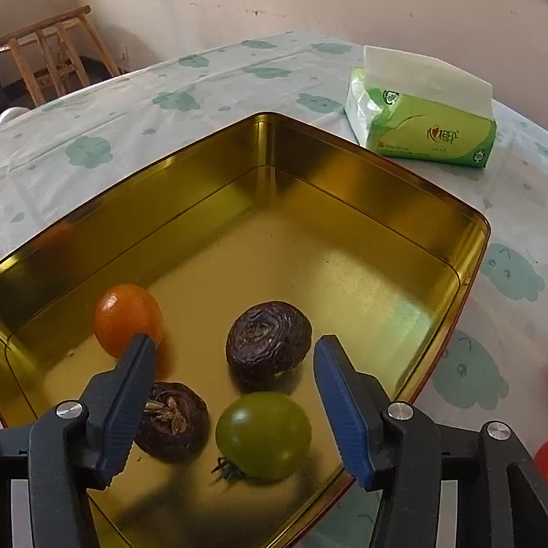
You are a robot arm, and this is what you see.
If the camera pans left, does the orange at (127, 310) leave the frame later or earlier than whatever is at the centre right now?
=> later
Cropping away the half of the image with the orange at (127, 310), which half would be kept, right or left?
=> right
